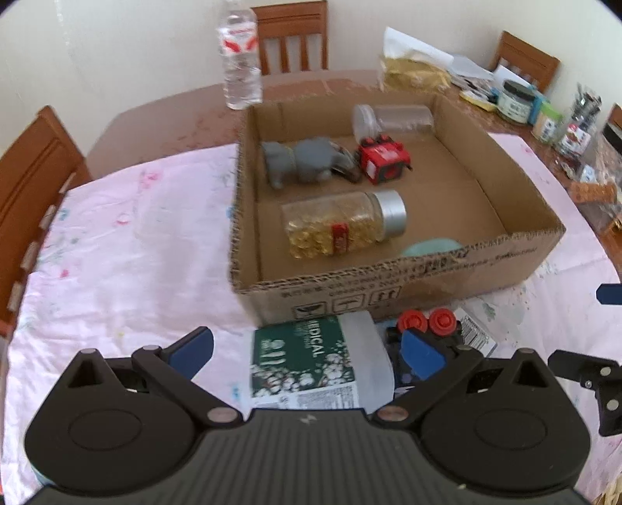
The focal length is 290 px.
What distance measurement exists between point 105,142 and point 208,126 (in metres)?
0.238

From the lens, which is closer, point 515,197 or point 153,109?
point 515,197

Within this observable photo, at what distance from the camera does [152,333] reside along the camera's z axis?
0.207 meters

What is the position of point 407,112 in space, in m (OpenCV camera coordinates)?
(0.115, -0.172, 0.289)

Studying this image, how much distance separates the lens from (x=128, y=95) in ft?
3.117

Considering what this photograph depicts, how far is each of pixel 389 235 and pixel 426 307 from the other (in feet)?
0.204

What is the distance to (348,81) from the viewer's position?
489 millimetres

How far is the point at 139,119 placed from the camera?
460 millimetres

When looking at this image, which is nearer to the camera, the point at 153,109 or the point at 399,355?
the point at 399,355

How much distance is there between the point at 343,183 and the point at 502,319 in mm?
199

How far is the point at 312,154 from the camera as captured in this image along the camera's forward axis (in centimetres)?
25.0

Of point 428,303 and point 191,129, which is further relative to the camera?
point 191,129

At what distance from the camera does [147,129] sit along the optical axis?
0.425 meters

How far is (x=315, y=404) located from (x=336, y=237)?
0.113 metres

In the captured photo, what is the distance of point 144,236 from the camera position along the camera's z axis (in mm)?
267

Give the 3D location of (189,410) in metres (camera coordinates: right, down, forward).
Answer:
(-0.030, 0.037, 0.061)

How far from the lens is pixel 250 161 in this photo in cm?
25.6

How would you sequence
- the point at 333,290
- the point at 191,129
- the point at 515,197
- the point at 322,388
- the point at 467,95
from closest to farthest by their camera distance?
1. the point at 322,388
2. the point at 333,290
3. the point at 515,197
4. the point at 191,129
5. the point at 467,95

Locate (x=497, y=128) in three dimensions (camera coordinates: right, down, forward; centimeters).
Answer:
(33.6, -23.6, 39.5)

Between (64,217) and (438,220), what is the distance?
1.547ft

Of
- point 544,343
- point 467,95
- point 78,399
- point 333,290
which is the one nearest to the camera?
point 78,399

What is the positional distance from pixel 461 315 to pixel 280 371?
0.146 m

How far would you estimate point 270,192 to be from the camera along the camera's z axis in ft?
0.907
